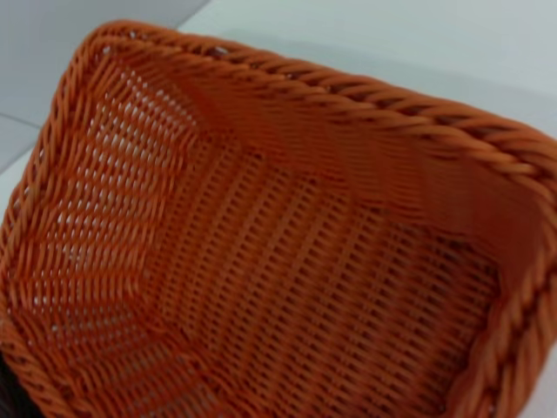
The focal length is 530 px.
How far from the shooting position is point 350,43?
0.309m

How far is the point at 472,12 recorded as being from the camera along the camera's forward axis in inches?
10.88

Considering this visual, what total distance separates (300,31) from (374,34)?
5.1cm

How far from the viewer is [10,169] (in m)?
0.455

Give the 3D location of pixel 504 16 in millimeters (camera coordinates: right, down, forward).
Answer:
(110, -97, 267)

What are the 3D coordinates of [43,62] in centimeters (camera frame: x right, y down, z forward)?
(-17.9, -11.0, 39.4)

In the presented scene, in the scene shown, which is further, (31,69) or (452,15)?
(31,69)

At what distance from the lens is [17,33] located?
0.372 metres

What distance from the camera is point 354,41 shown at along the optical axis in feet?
1.012

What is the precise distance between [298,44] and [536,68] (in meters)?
0.139

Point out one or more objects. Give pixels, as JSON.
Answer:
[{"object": "orange basket", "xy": [262, 245]}]

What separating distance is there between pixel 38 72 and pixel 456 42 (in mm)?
301

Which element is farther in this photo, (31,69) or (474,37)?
(31,69)

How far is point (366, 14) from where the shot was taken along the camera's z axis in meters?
0.308

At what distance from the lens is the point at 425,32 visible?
287 mm

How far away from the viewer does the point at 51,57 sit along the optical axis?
1.285ft

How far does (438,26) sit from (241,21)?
13.9cm
